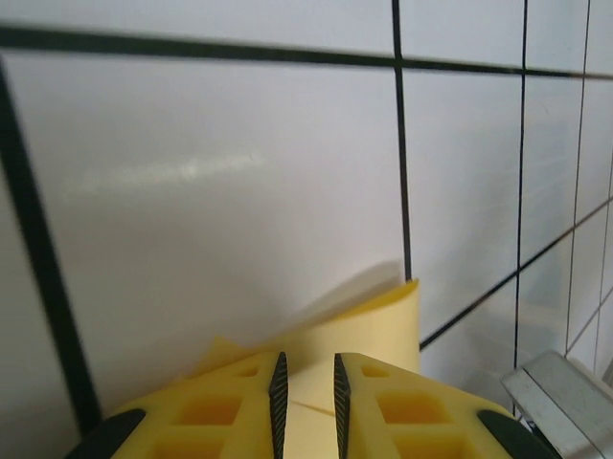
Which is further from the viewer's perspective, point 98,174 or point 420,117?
point 420,117

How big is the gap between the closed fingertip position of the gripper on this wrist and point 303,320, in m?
0.01

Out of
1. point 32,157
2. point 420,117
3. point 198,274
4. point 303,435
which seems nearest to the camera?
point 32,157

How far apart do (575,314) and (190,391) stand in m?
0.32

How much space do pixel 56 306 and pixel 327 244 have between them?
0.06 metres

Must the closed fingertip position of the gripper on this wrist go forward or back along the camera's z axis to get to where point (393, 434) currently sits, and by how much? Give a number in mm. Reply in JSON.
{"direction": "back", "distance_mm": 36}

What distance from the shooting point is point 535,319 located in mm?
230

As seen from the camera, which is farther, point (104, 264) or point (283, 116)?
point (283, 116)

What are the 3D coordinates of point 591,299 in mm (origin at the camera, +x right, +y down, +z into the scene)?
(247, 59, 323)

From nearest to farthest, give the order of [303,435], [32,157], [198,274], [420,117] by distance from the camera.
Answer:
[32,157], [198,274], [303,435], [420,117]

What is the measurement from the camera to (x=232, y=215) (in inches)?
3.27

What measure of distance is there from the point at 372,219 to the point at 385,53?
0.05m

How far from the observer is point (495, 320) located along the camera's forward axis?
0.19 metres

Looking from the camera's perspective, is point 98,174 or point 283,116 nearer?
point 98,174

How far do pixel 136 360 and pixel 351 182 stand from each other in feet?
0.23

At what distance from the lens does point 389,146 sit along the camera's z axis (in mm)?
116

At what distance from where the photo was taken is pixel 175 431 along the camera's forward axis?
5.9cm

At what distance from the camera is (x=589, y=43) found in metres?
0.24

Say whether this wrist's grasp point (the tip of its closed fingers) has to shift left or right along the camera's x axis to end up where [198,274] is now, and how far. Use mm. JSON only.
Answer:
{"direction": "left", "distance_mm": 24}

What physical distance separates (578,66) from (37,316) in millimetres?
295

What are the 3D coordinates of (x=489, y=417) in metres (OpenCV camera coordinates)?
(0.030, 0.030, 0.061)

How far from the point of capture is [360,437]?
63 mm

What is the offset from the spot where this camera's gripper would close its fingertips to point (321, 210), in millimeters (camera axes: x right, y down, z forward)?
(3, -40, 7)

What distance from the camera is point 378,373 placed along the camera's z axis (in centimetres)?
7.9

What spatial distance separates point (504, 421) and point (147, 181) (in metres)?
0.07

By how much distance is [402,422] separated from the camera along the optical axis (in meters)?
0.07

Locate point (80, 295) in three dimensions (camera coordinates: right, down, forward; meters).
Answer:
(-0.039, 0.011, 0.065)
